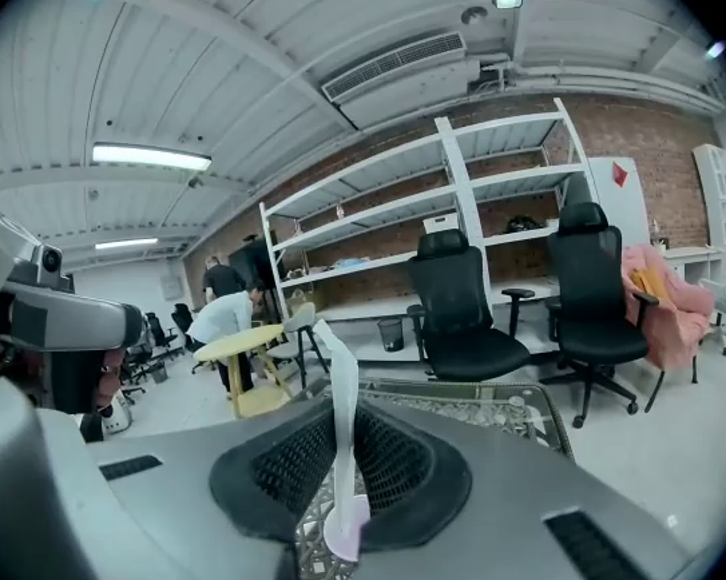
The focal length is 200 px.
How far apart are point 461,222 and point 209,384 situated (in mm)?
3236

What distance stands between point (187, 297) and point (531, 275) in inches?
275.83

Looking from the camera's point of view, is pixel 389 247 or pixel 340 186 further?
pixel 389 247

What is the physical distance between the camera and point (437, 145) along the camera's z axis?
53.36 inches

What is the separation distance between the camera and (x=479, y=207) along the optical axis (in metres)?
1.71

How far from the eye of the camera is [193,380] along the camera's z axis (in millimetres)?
2170

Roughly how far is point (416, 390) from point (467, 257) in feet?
3.49

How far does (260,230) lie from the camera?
290.8 centimetres

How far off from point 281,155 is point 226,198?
4.775 feet

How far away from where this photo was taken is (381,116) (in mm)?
1747

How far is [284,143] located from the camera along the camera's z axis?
2182 millimetres

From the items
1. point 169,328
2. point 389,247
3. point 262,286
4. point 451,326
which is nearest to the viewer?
point 451,326

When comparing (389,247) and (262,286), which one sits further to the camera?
(262,286)

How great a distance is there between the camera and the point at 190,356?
334.7 cm

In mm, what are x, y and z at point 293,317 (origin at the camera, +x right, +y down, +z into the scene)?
(-673, 263, 1867)

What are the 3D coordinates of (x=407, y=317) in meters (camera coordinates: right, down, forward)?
(0.466, 0.286, 2.092)

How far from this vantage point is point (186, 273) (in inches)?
174.08

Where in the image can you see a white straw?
[340, 425]
